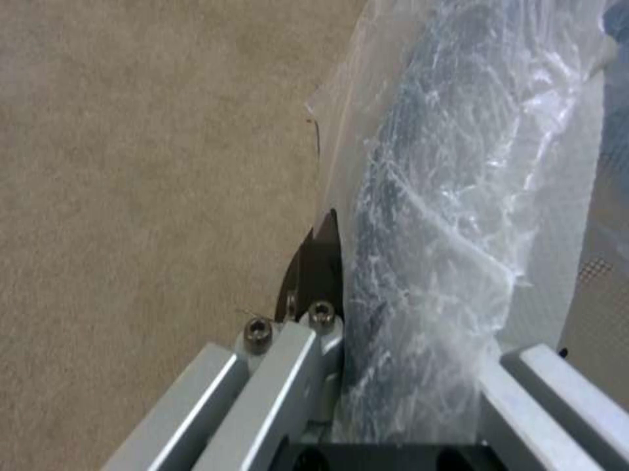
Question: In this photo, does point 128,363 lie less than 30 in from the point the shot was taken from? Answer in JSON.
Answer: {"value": true}

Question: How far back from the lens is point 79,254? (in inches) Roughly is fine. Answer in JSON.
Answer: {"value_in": 16}

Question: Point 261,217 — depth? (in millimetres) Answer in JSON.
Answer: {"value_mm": 507}

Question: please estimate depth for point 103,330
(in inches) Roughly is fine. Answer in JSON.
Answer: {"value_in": 15}

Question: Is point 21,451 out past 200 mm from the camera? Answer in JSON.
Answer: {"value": true}

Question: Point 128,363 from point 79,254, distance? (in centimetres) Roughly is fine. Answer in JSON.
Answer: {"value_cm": 13}

